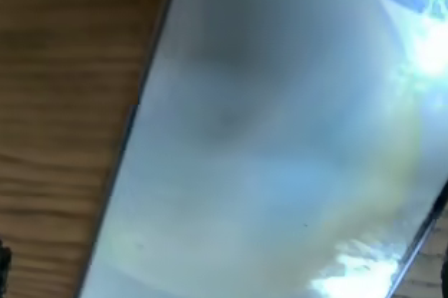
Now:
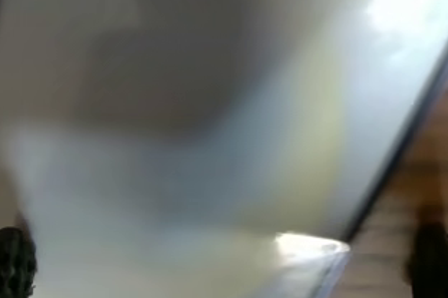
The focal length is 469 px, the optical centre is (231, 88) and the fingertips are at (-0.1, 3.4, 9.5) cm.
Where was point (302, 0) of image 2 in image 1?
[389, 35]
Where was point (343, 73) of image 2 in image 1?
[421, 96]
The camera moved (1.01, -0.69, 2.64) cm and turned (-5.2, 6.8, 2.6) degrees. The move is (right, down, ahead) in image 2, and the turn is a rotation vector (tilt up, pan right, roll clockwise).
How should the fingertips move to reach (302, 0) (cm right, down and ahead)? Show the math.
Same point in image 1: (389, 35)
Lens distortion: small
Corrected for the turn = (389, 35) rotated by (5.2, -6.8, -2.6) degrees = (328, -12)
Shift in x = 328 - 302 = 26 px
Pixels from centre = 328 - 231 = 97 px
Depth = (focal length × move right - pixels from centre × move ahead) / shift = (469 × 1.01 - 97 × 2.64) / 26 = (473.69 - 256.08) / 26 = 217.61 / 26 = 8.4 cm
Right of the camera = (x - centre x) × depth / focal length = (302 - 231) × 8.4 / 469 = 1.3 cm
Down from the camera = (y - centre y) × depth / focal length = (0 - 88) × 8.4 / 469 = -1.6 cm
Offset = (right, down, depth) - fingertips = (1.3, -1.6, 8.4) - (-0.1, 3.4, 9.5) = (1.4, -5.0, -1.1) cm
Would the fingertips close on that exact spot? no
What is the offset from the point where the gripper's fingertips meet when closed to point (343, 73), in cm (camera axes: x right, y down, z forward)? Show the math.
Same point in image 1: (421, 96)
Lens distortion: small
Corrected for the turn = (421, 96) rotated by (5.2, -6.8, -2.6) degrees = (359, 47)
Shift in y = 47 - 73 = -26 px
Pixels from centre = 47 - 88 = -41 px
Depth = (focal length × move down - pixels from centre × move ahead) / shift = (469 × (-0.69) - (-41) × 2.64) / (-26) = (-323.61 - (-108.24)) / (-26) = -215.37 / (-26) = 8.3 cm
Right of the camera = (x - centre x) × depth / focal length = (343 - 231) × 8.3 / 469 = 2.0 cm
Down from the camera = (y - centre y) × depth / focal length = (73 - 88) × 8.3 / 469 = -0.3 cm
Offset = (right, down, depth) - fingertips = (2.0, -0.3, 8.3) - (-0.1, 3.4, 9.5) = (2.1, -3.7, -1.2) cm
Would the fingertips close on that exact spot? no
